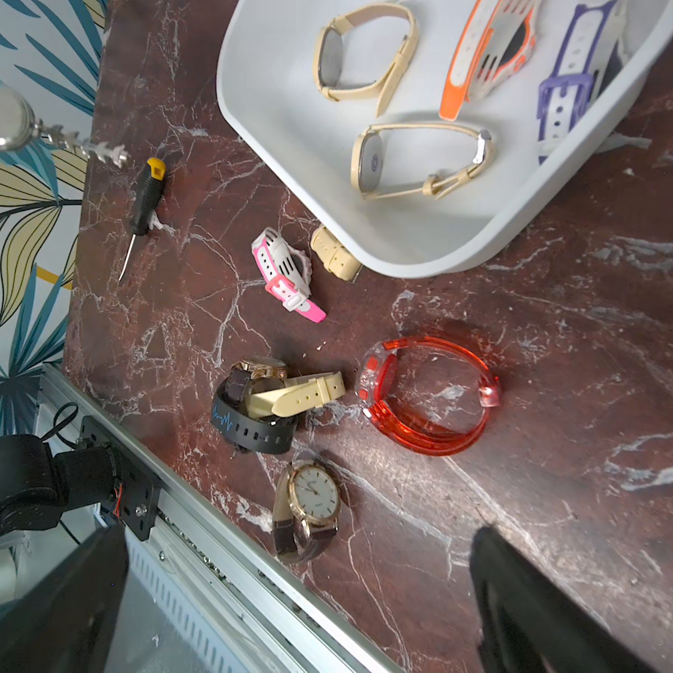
How much left-right adjustment before the fingers are lined up with the yellow-black screwdriver? Report lengths in m. Format: JSON Count left as positive. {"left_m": 0.160}
How far away is the red translucent watch near <403, 425> from the hand's fingertips? Report lengths in m. Format: JSON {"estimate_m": 0.164}
By how much should the gripper move forward to bring its tips level with the pink-and-white watch near <287, 280>? Report lengths in m. Format: JSON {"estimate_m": 0.197}
What's the lateral misalignment of the pink-and-white watch near <287, 280> relative to the jaws? Report lengths in m. Format: JSON Use signs: + is left. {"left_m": 0.005}
